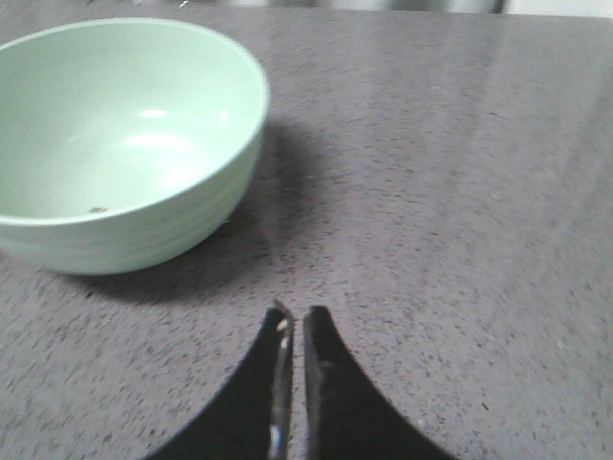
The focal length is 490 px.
1. At which pixel can you see the bowl, and how far away, in millimeters?
<100, 138>, 366 millimetres
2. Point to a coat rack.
not in frame
